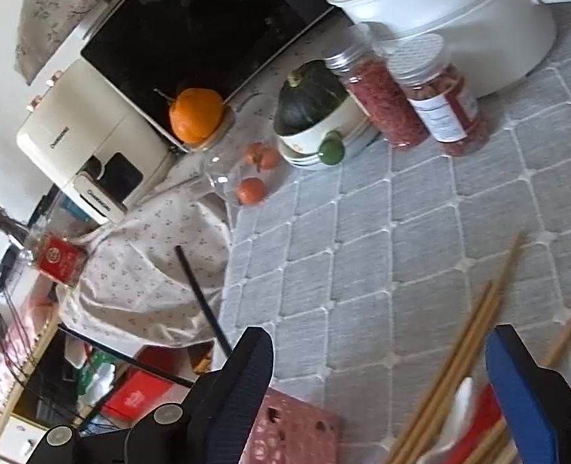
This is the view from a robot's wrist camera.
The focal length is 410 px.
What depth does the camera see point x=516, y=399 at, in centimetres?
8.0 cm

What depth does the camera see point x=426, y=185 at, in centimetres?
38.8 cm

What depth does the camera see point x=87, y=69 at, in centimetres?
62.9 cm

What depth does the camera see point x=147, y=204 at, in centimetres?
71.3 cm

